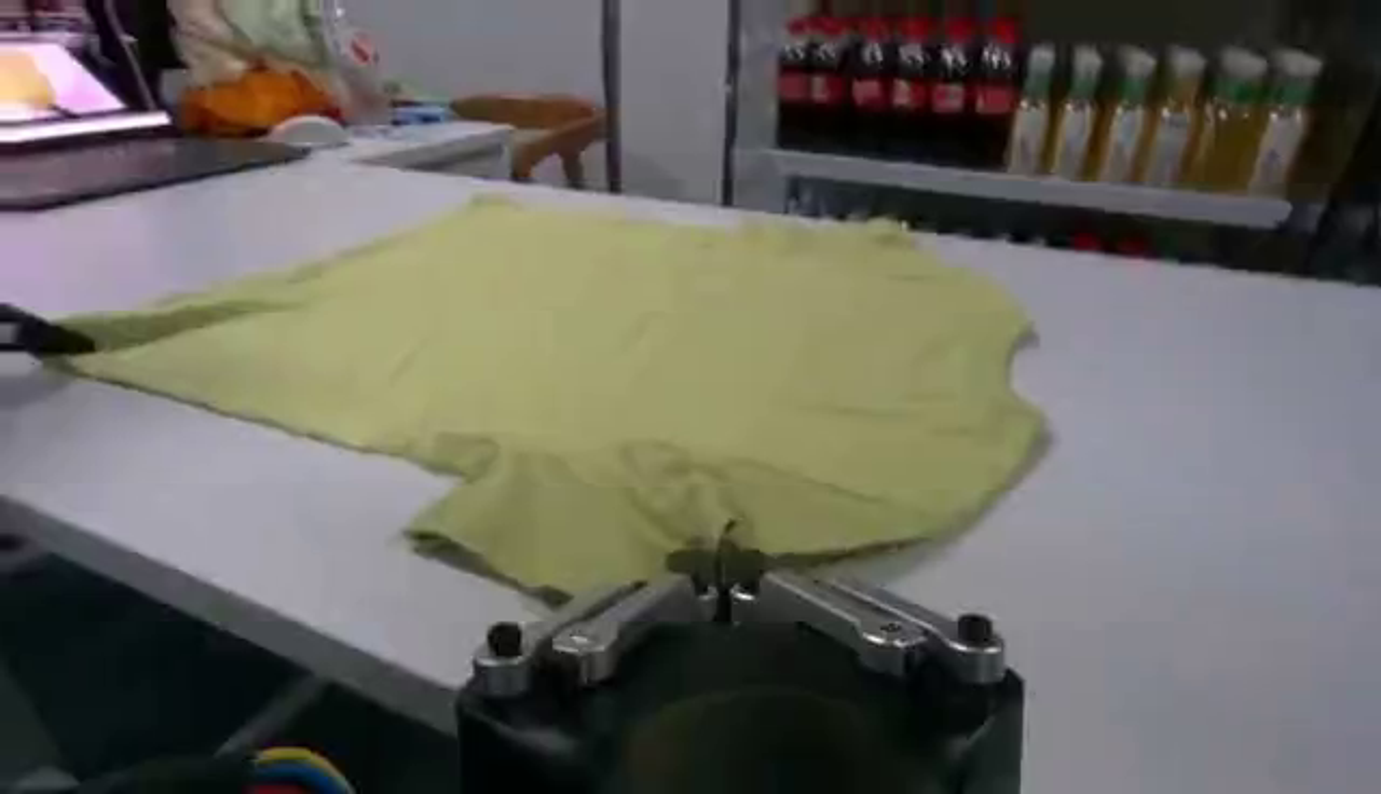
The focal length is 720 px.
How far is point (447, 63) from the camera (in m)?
2.302
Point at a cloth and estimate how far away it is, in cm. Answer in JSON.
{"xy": [674, 385], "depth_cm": 38.6}
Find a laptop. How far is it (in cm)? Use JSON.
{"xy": [89, 147], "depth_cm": 92.9}
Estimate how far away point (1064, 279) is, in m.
0.559
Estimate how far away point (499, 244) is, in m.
0.601
